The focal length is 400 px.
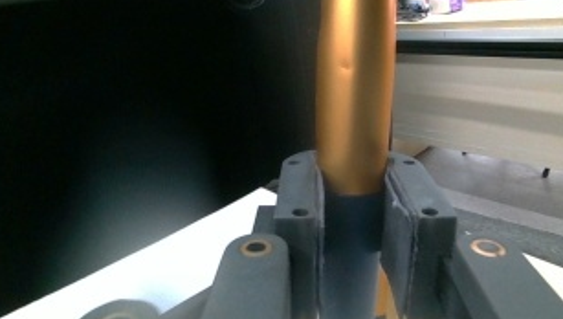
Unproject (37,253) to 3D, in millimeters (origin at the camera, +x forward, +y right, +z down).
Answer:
(1102, -642, 250)

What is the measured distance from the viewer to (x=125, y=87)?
1159 millimetres

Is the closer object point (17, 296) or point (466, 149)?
point (17, 296)

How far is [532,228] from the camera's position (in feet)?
4.404

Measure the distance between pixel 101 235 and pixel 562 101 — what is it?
141.9 cm

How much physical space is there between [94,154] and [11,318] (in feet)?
2.465

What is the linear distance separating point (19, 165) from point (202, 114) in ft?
1.626

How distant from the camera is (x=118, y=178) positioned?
45.93 inches

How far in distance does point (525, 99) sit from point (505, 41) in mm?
450

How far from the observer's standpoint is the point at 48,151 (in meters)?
1.067

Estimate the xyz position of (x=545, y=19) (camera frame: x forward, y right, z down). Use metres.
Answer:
(1.042, 0.731, -0.389)

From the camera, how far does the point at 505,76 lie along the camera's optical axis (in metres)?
1.254

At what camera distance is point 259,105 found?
1465 mm

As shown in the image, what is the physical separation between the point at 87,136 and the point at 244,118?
477 millimetres

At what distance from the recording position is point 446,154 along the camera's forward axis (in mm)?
1974

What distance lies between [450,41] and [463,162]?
3.356ft

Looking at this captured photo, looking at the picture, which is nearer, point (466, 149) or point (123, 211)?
point (123, 211)

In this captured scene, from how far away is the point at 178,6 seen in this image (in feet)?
3.921

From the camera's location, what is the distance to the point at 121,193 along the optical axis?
1176mm

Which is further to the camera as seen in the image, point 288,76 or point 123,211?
point 288,76

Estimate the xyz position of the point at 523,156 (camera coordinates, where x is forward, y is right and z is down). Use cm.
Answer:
(131.2, 83.9, -1.0)

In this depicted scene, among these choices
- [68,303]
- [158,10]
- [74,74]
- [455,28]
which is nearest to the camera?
[68,303]

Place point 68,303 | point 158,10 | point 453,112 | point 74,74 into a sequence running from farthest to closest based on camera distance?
1. point 453,112
2. point 158,10
3. point 74,74
4. point 68,303
